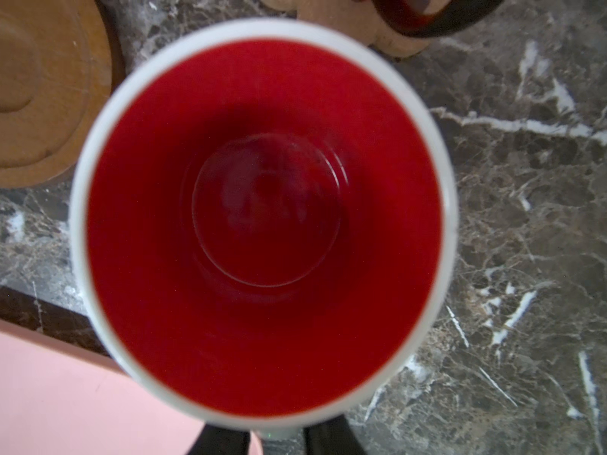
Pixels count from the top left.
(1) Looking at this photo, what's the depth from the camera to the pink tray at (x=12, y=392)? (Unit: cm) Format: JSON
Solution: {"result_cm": 14.8}
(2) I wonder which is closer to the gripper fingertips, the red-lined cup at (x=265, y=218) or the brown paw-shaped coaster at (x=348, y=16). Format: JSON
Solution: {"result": "red-lined cup"}
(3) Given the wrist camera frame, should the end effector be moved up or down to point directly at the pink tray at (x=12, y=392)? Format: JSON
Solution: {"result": "down"}
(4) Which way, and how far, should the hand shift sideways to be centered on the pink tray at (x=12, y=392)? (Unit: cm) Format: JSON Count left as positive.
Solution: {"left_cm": 15.3}
